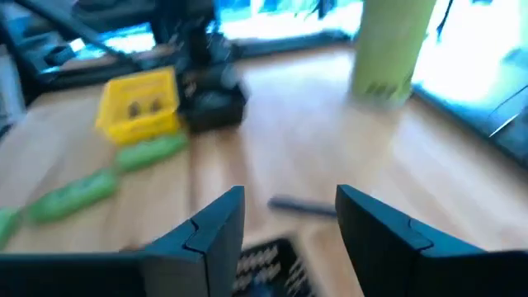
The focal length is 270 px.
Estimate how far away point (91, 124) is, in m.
0.476
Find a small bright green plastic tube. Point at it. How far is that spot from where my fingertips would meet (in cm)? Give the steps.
Where the fingertips would meet: at (295, 193), depth ≈ 10.9 cm
Small bright green plastic tube: at (149, 152), depth ≈ 37.8 cm
Ahead = object depth − fingertip depth = 37.8 − 10.9 = 26.9 cm
Right of the fingertips ≈ -18.1 cm
Down from the fingertips ≈ -1.3 cm
Distance = √(ahead² + right² + down²) = √(26.9² + (-18.1)² + (-1.3)²) = 32.4 cm
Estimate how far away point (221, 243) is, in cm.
6.9
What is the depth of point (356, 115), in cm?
44.6
